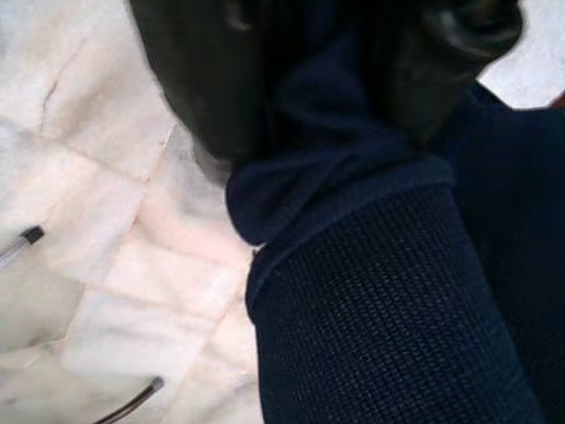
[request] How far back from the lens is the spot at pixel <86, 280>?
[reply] Roughly 93.9 centimeters
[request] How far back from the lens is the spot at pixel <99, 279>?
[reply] Roughly 94.1 centimeters
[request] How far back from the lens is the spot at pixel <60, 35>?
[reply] Roughly 72.6 centimeters
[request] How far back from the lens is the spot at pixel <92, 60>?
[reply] Roughly 74.8 centimeters
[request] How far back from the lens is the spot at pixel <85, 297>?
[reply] Roughly 95.7 centimeters
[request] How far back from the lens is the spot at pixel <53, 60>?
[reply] Roughly 74.2 centimeters
